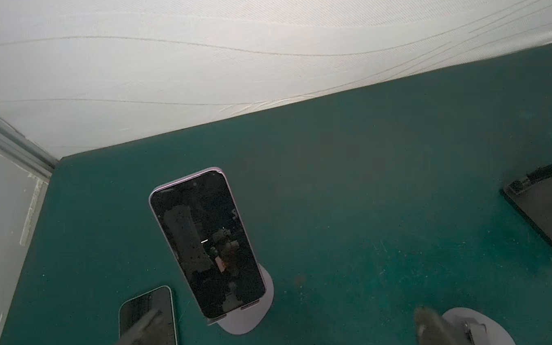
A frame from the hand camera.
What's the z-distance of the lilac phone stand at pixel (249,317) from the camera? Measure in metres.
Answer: 0.347
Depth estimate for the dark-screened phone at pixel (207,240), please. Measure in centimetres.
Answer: 27.3
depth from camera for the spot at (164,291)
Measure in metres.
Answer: 0.378
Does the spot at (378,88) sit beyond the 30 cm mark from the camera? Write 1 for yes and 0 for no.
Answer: 1
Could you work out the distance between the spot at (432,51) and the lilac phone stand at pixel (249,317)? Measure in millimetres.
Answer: 509
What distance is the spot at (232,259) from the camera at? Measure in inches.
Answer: 11.2
